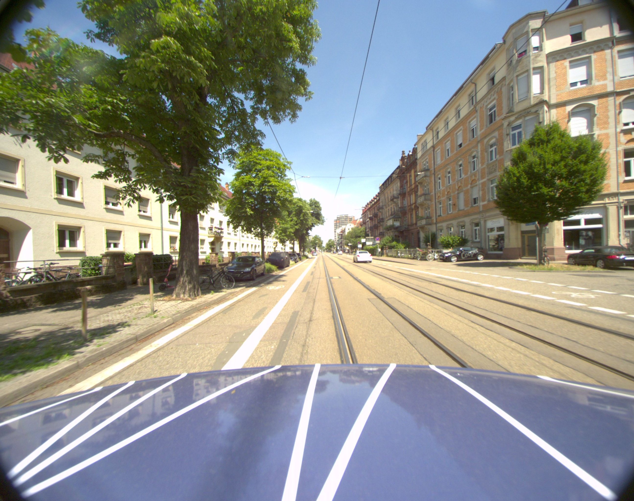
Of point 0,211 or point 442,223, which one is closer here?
point 0,211

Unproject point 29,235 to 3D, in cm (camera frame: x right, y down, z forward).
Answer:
(-1458, -88, 1125)

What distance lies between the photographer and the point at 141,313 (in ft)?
20.5

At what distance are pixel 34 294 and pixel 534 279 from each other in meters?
18.5

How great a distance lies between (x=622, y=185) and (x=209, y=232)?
3905cm

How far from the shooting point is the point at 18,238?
11089 millimetres

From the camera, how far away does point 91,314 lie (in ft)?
20.8

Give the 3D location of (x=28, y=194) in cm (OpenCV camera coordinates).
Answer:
(-1458, -295, 1119)

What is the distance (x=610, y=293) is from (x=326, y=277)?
431 inches

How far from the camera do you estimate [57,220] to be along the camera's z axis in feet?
40.6

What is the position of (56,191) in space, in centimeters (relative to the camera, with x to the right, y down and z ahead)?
(-1466, -341, 1247)

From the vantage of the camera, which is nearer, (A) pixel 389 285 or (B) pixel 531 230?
(A) pixel 389 285

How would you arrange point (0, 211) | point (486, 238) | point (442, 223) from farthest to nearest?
point (442, 223) > point (486, 238) > point (0, 211)

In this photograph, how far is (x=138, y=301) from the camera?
7678 millimetres

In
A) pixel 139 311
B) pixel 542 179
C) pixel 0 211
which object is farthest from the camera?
pixel 542 179

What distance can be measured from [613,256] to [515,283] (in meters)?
8.68

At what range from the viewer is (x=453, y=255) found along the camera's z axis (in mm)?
21010

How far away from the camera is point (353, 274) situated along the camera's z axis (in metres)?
14.3

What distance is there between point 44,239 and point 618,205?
37.4 meters

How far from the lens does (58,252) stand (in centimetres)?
1240

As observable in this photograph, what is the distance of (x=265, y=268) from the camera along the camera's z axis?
1555 centimetres

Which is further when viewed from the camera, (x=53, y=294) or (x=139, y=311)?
(x=53, y=294)

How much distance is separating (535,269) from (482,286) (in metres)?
7.65
